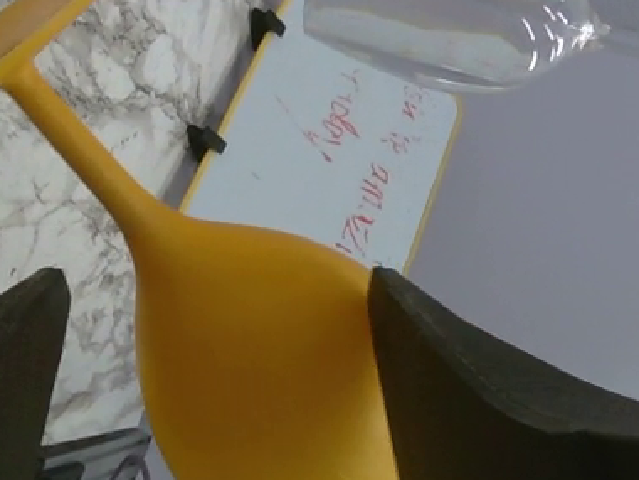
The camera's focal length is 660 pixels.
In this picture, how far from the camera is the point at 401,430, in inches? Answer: 4.3 in
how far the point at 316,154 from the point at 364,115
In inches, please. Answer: 3.3 in
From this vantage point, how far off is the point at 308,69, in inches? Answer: 28.2 in
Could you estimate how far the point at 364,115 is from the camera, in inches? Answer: 29.9 in
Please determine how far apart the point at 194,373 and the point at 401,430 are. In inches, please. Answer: 2.1 in
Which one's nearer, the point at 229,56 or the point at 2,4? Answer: the point at 2,4
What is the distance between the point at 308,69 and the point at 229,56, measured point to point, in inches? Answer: 3.7 in
